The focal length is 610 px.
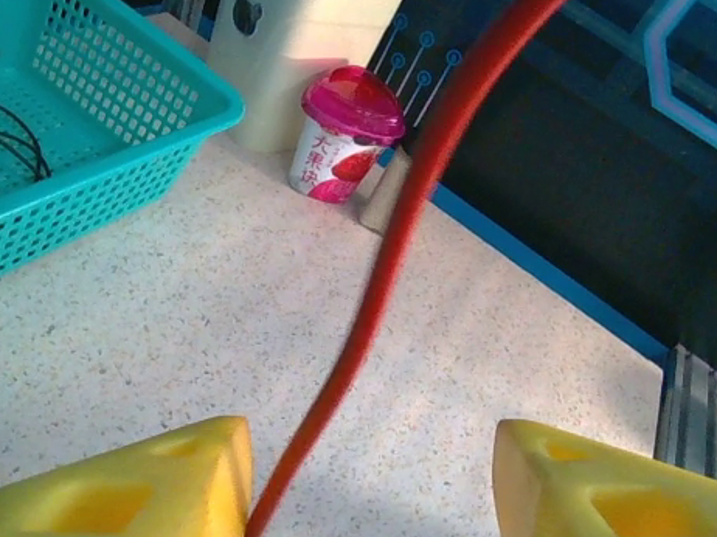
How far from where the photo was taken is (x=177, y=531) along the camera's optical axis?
0.064m

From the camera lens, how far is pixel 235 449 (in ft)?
0.282

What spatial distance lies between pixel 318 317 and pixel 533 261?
309mm

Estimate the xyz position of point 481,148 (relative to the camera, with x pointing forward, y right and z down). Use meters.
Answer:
(0.679, 0.140, -0.137)

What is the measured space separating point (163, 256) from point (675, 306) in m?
0.537

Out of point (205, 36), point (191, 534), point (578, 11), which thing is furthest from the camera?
point (205, 36)

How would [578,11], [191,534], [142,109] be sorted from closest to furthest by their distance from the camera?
[191,534] → [142,109] → [578,11]

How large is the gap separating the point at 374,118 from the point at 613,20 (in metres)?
0.254

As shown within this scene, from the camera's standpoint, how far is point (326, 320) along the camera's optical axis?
490 mm

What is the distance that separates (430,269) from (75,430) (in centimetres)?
34.5

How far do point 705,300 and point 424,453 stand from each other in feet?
1.286

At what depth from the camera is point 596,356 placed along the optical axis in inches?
23.78

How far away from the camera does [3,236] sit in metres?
0.347

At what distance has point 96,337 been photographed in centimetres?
39.8

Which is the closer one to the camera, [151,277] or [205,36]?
[151,277]

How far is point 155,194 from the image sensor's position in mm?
480

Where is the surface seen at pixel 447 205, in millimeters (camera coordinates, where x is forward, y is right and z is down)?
(697, 103, -73)

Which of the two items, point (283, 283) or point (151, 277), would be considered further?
point (283, 283)

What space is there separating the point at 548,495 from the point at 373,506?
1.162 feet

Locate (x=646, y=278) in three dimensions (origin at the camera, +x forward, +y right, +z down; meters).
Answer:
(0.661, 0.317, 0.011)

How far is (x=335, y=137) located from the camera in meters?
0.528

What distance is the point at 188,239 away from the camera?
48.8 centimetres

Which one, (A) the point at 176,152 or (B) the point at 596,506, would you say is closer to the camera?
(B) the point at 596,506
